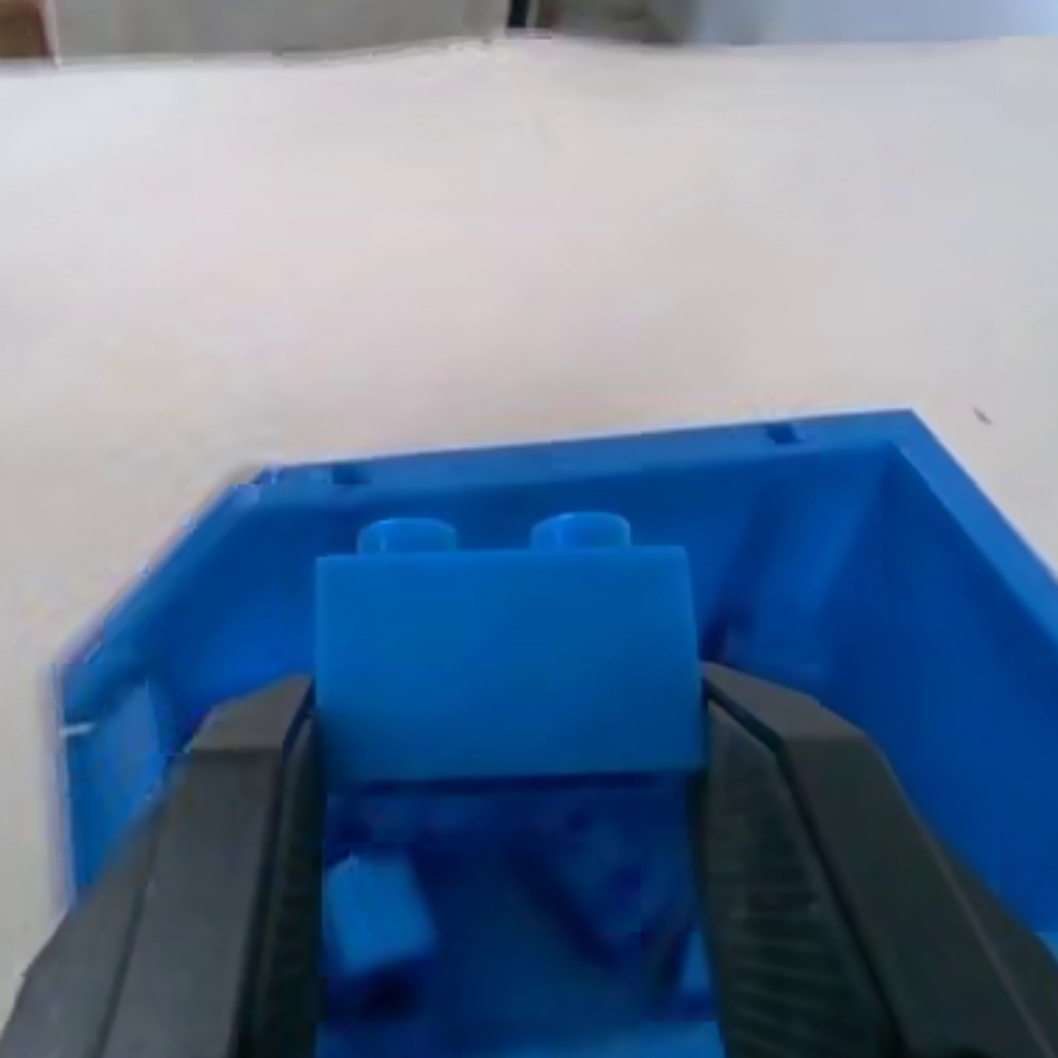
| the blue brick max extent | 3.2 cm |
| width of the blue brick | 2.0 cm |
